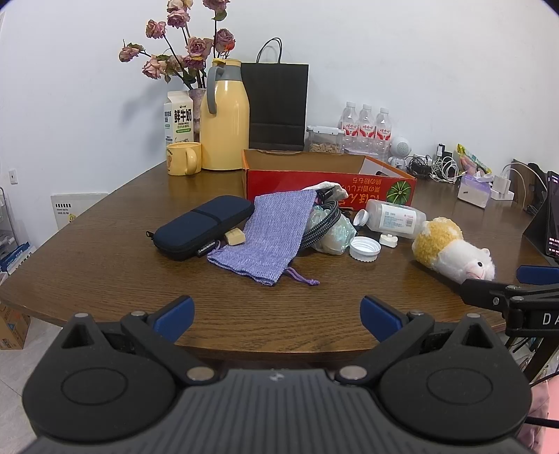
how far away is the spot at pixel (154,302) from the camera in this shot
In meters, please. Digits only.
0.225
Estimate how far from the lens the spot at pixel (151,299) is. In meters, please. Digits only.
0.228
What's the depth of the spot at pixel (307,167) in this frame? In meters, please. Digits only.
0.636
